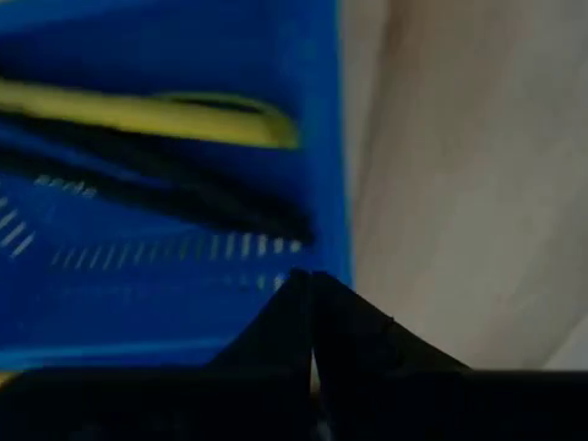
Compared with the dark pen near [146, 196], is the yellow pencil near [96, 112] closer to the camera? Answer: Yes.
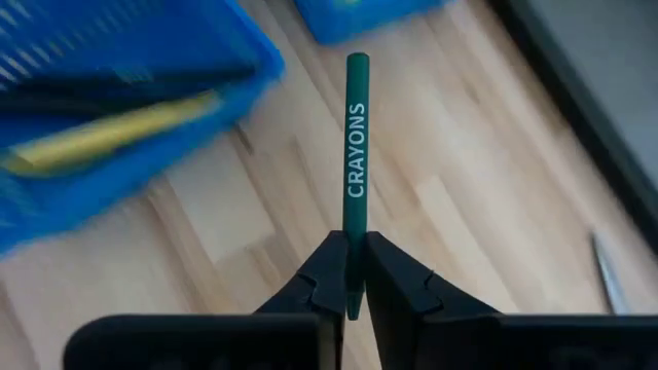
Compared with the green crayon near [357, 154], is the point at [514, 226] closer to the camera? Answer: No.
